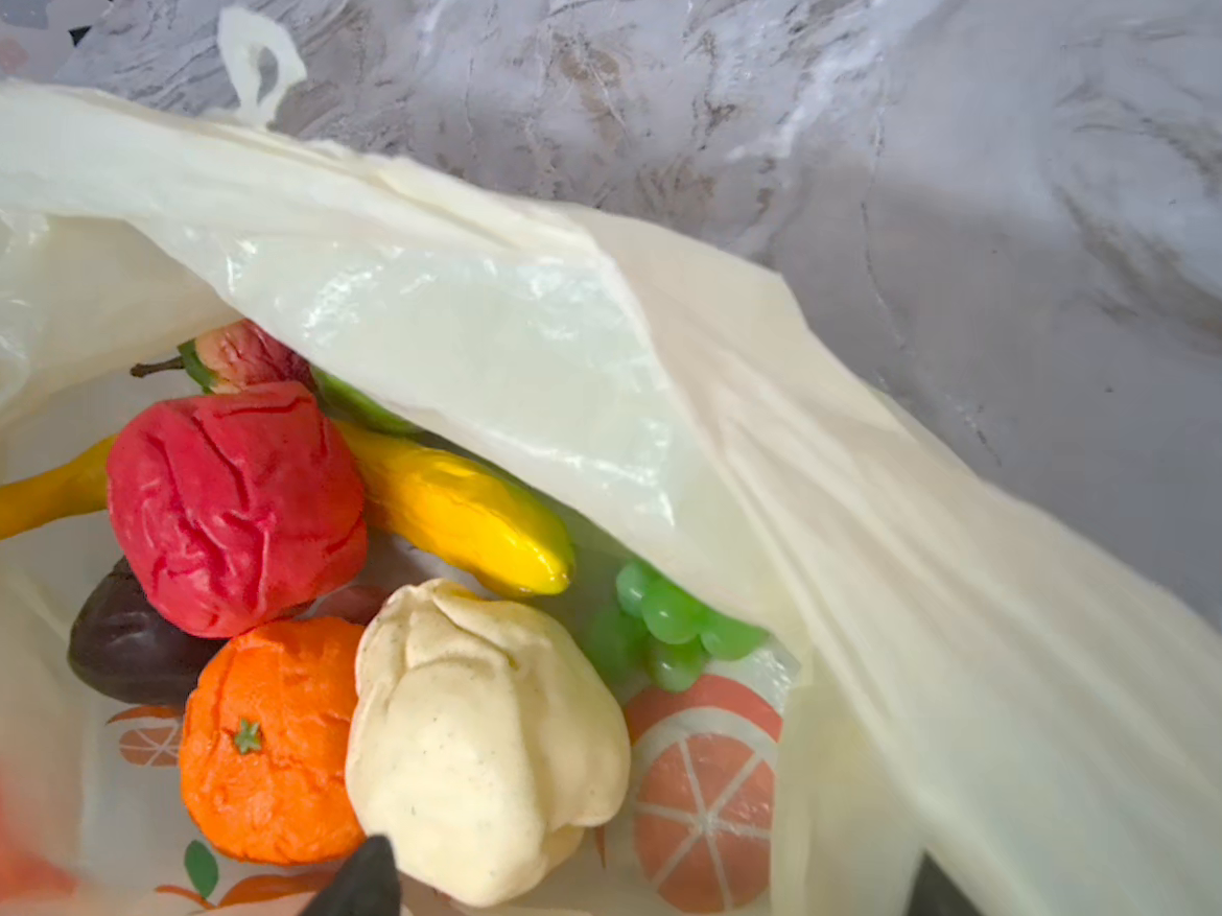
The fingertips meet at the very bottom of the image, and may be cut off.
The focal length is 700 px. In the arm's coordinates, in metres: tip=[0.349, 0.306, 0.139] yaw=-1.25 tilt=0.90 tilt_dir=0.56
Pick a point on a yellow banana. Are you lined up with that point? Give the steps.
Yellow banana: pixel (461, 510)
Going straight down, the gripper lands at: (756, 834)
Gap right in the image ≈ -0.079 m
Gap up in the image ≈ 0.082 m
Image right, in the arm's axes = (cos(yaw), sin(yaw)) = (cos(-1.25), sin(-1.25)) = (0.315, -0.949)
Image up, in the arm's axes = (-sin(yaw), cos(yaw)) = (0.949, 0.315)
Move = gap right × image right + gap up × image up = -0.079 × (0.315, -0.949) + 0.082 × (0.949, 0.315) = (0.053, 0.101) m
Goal = tip + move = (0.349, 0.306) + (0.053, 0.101) = (0.402, 0.407) m
Length of the move = √(0.053² + 0.101²) = 0.114 m
Lined up (within 0.02 m)? 0.114 ≥ 0.02, so no
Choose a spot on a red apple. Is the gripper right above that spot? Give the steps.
Red apple: pixel (234, 510)
Going straight down, the gripper lands at: (756, 834)
Gap right in the image ≈ -0.125 m
Gap up in the image ≈ 0.073 m
Image right, in the arm's axes = (cos(yaw), sin(yaw)) = (cos(-1.25), sin(-1.25)) = (0.315, -0.949)
Image up, in the arm's axes = (-sin(yaw), cos(yaw)) = (0.949, 0.315)
Move = gap right × image right + gap up × image up = -0.125 × (0.315, -0.949) + 0.073 × (0.949, 0.315) = (0.030, 0.142) m
Goal = tip + move = (0.349, 0.306) + (0.030, 0.142) = (0.379, 0.448) m
Length of the move = √(0.030² + 0.142²) = 0.145 m
Lined up (within 0.02 m)? 0.145 ≥ 0.02, so no
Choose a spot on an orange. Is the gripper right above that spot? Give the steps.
Orange: pixel (267, 737)
Going straight down, the gripper lands at: (756, 834)
Gap right in the image ≈ -0.129 m
Gap up in the image ≈ 0.022 m
Image right, in the arm's axes = (cos(yaw), sin(yaw)) = (cos(-1.25), sin(-1.25)) = (0.315, -0.949)
Image up, in the arm's axes = (-sin(yaw), cos(yaw)) = (0.949, 0.315)
Move = gap right × image right + gap up × image up = -0.129 × (0.315, -0.949) + 0.022 × (0.949, 0.315) = (-0.020, 0.129) m
Goal = tip + move = (0.349, 0.306) + (-0.020, 0.129) = (0.329, 0.435) m
Length of the move = √((-0.020)² + 0.129²) = 0.131 m
Lined up (within 0.02 m)? 0.131 ≥ 0.02, so no
